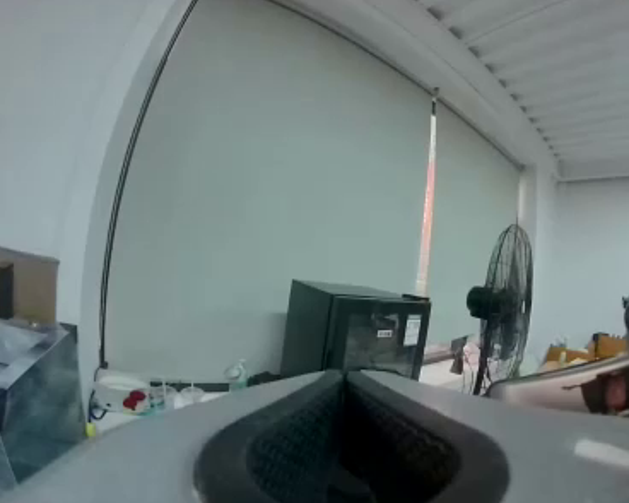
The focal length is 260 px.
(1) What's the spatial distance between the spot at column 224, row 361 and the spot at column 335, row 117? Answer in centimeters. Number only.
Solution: 143.7
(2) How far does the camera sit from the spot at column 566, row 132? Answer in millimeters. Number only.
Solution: 2059
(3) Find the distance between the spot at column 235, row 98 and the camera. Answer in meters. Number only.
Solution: 1.145
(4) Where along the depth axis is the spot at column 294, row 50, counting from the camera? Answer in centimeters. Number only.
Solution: 125.8
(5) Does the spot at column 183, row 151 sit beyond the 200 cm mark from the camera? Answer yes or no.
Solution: No.
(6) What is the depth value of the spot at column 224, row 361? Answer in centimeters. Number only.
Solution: 117.6
